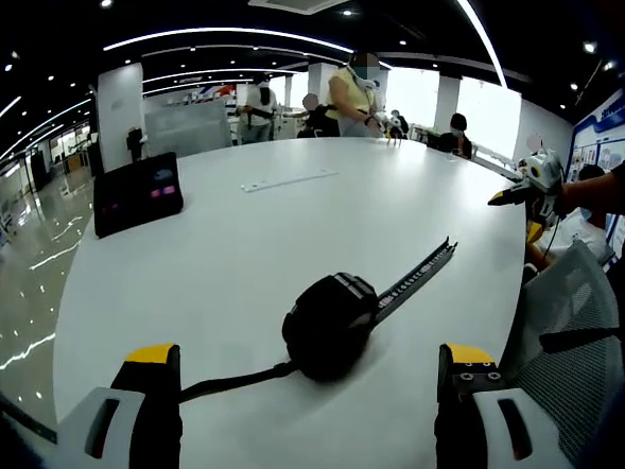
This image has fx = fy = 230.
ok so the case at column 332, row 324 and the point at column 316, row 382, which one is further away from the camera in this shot the point at column 316, row 382
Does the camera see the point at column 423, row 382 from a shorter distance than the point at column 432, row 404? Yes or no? no
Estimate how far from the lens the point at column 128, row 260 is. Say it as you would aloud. eleven inches
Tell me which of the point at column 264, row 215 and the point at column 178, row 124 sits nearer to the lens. the point at column 264, row 215
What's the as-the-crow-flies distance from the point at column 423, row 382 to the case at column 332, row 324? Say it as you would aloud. five inches
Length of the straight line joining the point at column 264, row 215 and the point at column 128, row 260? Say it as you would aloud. eleven inches
